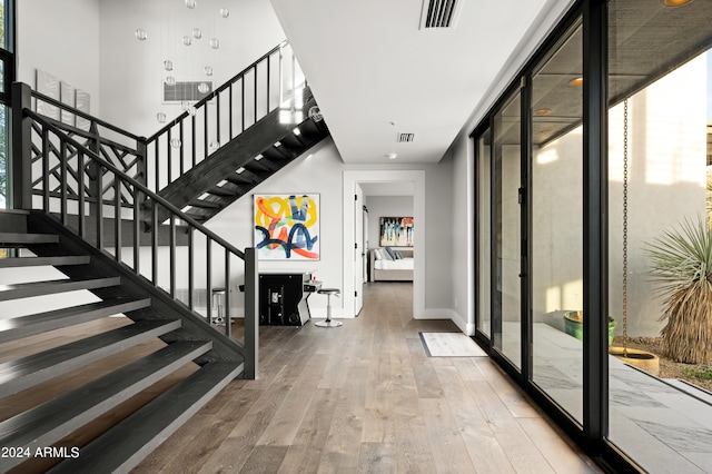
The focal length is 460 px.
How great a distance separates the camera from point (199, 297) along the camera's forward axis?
276 inches

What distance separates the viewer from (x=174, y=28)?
24.1ft

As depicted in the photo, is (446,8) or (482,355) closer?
(446,8)

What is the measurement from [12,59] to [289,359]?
5104mm

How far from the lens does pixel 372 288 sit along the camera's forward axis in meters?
11.1

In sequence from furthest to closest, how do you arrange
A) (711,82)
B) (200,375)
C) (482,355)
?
(482,355)
(200,375)
(711,82)

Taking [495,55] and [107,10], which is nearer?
[495,55]

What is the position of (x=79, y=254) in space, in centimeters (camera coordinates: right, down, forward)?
(-214, 13, 358)

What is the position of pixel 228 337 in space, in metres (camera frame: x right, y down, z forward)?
(-1.05, 0.83, 3.82)

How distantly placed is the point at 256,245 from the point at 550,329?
4813 millimetres

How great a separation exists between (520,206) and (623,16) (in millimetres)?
1628

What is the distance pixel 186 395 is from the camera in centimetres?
305

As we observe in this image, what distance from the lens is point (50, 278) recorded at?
6.20 metres

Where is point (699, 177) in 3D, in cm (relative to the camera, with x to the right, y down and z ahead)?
(122, -21, 164)

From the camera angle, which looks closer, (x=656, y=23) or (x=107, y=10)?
(x=656, y=23)

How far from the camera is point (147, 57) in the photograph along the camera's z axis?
7.32 meters

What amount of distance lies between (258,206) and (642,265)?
563 centimetres

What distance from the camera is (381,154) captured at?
6.20 m

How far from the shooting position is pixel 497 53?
3.00 meters

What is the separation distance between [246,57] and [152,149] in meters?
2.02

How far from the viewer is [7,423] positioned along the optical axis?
211 centimetres

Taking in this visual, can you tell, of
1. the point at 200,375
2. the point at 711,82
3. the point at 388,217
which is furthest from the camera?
the point at 388,217

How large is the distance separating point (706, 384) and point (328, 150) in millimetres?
5845
